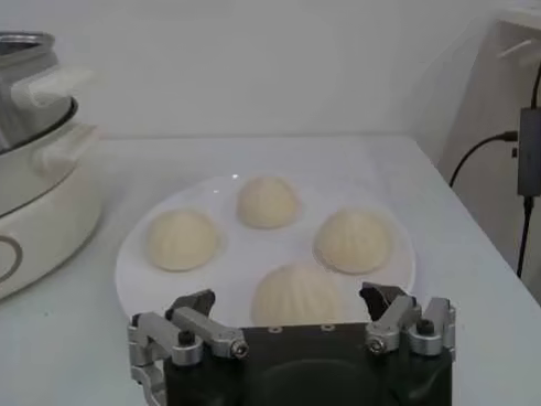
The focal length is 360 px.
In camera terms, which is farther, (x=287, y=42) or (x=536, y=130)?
(x=287, y=42)

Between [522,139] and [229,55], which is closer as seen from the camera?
[522,139]

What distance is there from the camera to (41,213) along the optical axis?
1.240ft

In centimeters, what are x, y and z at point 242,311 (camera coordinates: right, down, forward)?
(-2.6, 10.2, 34.1)

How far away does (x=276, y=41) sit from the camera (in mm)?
627

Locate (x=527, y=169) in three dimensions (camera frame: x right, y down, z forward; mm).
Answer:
(351, -46, 494)

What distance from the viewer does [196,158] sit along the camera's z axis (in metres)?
0.653

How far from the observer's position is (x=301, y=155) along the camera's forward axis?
65.0 centimetres

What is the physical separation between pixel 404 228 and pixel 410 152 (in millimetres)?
272

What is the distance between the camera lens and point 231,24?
2.011 feet

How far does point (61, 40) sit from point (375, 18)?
0.542 meters

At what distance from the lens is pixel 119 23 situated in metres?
0.619

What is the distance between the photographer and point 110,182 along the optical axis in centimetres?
58.6

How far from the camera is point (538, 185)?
1.609 feet

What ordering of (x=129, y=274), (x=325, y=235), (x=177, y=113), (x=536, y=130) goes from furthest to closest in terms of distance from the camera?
1. (x=177, y=113)
2. (x=536, y=130)
3. (x=325, y=235)
4. (x=129, y=274)

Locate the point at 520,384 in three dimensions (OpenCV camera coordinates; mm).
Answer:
(195, 141, 278)

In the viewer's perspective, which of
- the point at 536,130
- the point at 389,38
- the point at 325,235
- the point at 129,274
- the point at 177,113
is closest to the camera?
the point at 129,274

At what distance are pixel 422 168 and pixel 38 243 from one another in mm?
551

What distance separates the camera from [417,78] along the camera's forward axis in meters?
0.654

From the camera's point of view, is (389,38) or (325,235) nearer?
(325,235)

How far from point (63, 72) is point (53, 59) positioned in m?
0.037

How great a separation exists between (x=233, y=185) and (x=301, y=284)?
24.8 centimetres

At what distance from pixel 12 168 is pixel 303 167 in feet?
1.329
